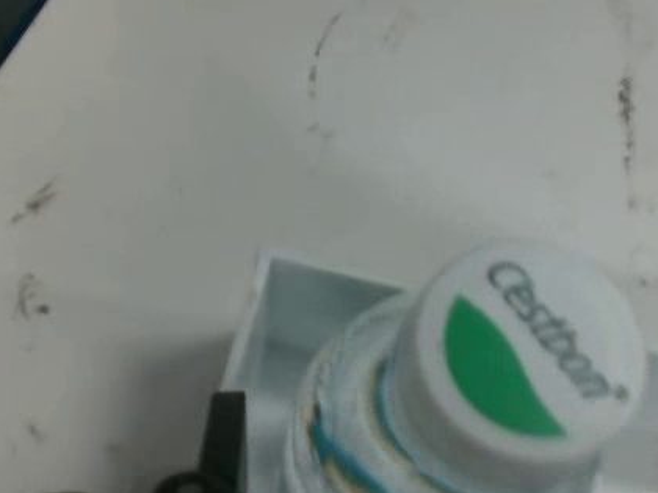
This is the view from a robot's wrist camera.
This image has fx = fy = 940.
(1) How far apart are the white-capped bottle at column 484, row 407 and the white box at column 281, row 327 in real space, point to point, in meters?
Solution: 0.176 meters
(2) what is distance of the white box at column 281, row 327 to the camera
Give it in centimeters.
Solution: 31.7 centimeters
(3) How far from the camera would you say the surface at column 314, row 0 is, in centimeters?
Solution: 40.5 centimeters
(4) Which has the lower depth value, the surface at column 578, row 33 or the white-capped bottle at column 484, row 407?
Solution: the white-capped bottle at column 484, row 407
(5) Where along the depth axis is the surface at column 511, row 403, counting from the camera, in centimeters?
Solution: 14.6 centimeters
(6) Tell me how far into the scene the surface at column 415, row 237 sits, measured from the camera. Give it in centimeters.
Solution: 36.5 centimeters
